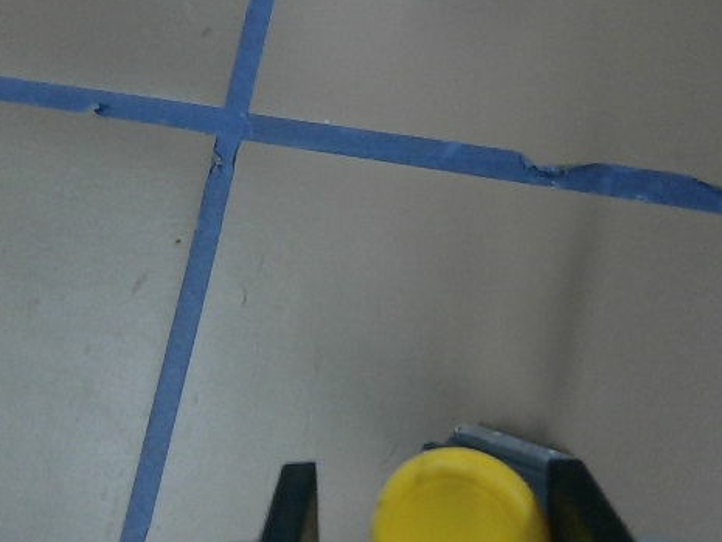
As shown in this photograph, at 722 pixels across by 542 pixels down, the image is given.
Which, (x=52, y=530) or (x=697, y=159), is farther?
(x=52, y=530)

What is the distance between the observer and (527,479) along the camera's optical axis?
0.624 feet

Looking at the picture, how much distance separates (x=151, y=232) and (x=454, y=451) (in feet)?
0.513

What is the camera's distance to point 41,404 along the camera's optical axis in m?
0.275

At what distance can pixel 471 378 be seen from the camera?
0.226 m

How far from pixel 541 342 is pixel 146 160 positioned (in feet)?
0.516

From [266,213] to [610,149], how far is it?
117mm

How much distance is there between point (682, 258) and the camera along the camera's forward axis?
210mm

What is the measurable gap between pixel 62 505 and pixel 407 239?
0.159m

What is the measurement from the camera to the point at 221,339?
0.834 feet

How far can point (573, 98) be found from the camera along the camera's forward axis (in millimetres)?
224

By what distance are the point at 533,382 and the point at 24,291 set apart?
0.638 feet

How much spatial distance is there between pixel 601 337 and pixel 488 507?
8.4 centimetres

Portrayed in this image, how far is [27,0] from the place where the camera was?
11.68 inches

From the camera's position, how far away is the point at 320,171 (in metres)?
0.249

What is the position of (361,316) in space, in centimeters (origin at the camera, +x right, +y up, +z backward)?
(0.0, -1.5, -23.9)

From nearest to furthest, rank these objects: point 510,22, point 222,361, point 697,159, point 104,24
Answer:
point 697,159 → point 510,22 → point 222,361 → point 104,24

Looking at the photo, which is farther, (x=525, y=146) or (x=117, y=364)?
(x=117, y=364)

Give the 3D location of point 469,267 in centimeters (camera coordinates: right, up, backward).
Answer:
(3.5, 0.1, -22.9)

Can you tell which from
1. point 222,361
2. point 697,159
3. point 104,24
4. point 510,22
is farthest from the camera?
point 104,24

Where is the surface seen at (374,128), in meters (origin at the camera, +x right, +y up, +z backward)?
(0.005, 0.049, -0.244)

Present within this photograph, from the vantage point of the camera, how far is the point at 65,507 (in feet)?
0.877

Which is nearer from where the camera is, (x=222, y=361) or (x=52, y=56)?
(x=222, y=361)
